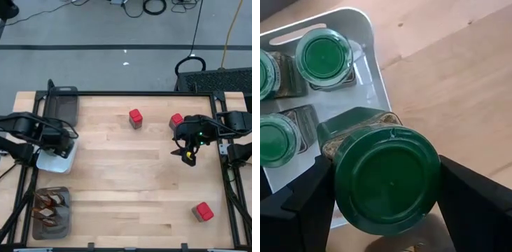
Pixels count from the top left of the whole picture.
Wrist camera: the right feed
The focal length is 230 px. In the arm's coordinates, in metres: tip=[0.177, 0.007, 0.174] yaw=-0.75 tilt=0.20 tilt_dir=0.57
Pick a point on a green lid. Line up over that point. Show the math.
Green lid: at (387, 178)
Going straight down, the gripper lands at: (381, 168)
Error right in the picture ≈ -0.001 m
Error up in the picture ≈ 0.002 m
Picture right, in the arm's axes = (cos(yaw), sin(yaw)) = (cos(-0.75), sin(-0.75)) = (0.732, -0.682)
Picture up, in the arm's axes = (-sin(yaw), cos(yaw)) = (0.682, 0.732)
Move = error right × picture right + error up × picture up = -0.001 × (0.732, -0.682) + 0.002 × (0.682, 0.732) = (0.001, 0.002) m
New position = tip + move = (0.177, 0.007) + (0.001, 0.002) = (0.178, 0.009) m
Distance to move = √(0.001² + 0.002²) = 0.002 m
Lined up to begin with (within 0.02 m)? 0.002 < 0.02, so yes
